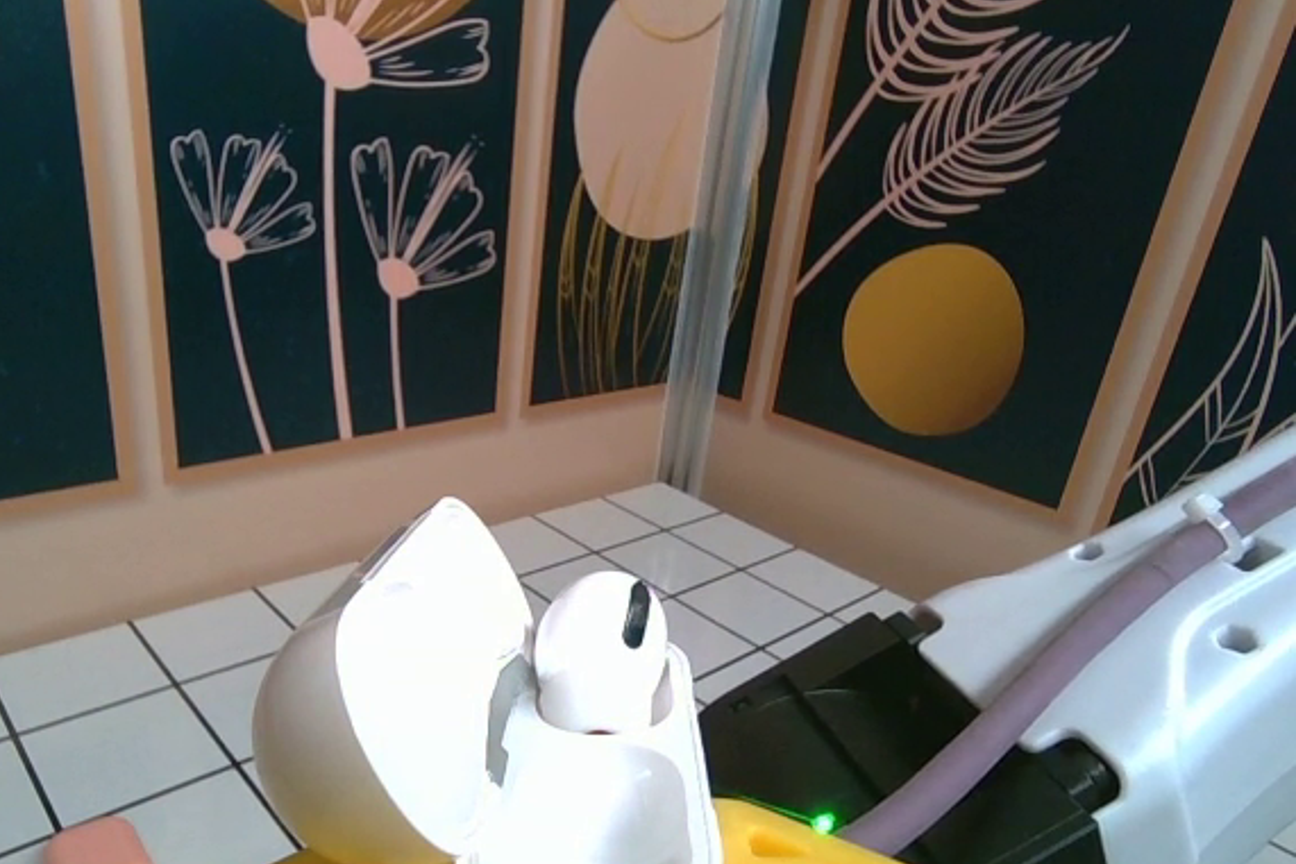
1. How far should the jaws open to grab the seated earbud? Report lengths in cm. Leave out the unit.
1.5
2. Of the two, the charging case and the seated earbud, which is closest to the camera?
charging case
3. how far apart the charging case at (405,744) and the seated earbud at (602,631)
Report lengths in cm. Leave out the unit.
3.5
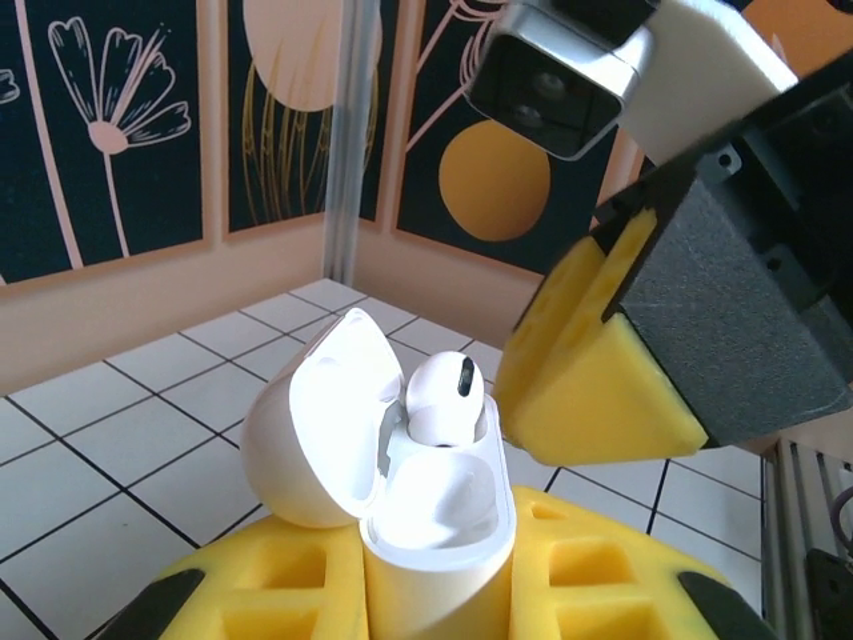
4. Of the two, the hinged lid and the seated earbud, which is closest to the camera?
hinged lid
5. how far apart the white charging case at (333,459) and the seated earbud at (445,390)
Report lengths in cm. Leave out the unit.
3.3
